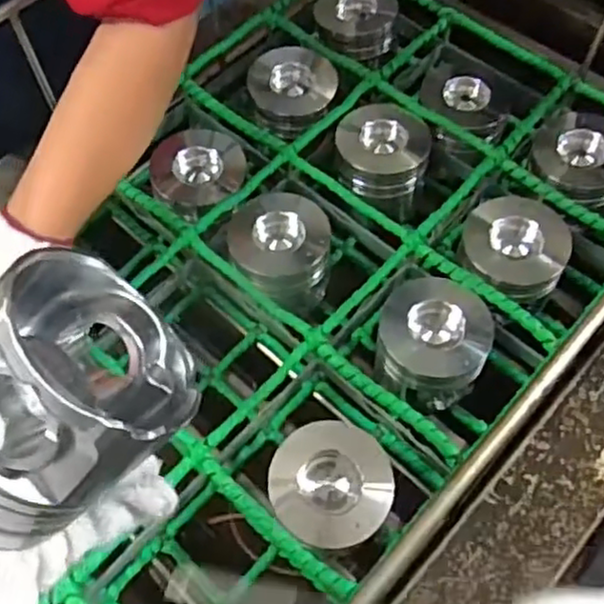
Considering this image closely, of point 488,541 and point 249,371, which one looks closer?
point 488,541

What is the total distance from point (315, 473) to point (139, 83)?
1.076ft

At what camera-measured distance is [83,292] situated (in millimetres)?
323

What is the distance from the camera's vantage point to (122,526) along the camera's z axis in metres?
0.32

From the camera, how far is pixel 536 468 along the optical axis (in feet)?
1.94

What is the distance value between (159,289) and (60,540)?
35.1cm

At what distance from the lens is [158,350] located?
1.053 feet

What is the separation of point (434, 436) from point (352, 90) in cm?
37.6

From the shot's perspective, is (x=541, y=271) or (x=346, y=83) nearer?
(x=541, y=271)

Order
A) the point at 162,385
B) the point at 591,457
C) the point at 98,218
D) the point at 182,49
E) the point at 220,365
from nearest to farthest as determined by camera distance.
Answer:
the point at 162,385 → the point at 182,49 → the point at 591,457 → the point at 220,365 → the point at 98,218

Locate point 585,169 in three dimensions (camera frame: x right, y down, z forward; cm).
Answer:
(27.9, -13.1, 68.5)

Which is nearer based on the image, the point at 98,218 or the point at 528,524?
the point at 528,524

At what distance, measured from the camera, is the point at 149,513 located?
32.2 cm

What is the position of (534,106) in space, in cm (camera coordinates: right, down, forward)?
(23.6, -19.8, 70.3)

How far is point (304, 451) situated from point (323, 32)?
500 millimetres

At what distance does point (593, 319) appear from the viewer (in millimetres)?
405

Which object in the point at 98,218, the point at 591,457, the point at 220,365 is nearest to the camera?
the point at 591,457

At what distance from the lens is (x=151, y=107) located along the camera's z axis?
1.756ft

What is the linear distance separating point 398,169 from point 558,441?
0.963 feet

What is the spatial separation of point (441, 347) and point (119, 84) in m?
0.33

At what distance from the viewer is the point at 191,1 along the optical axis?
518 millimetres

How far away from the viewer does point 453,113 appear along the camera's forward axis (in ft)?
2.44

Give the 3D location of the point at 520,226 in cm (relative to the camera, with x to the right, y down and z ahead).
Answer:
(19.7, -6.8, 62.7)
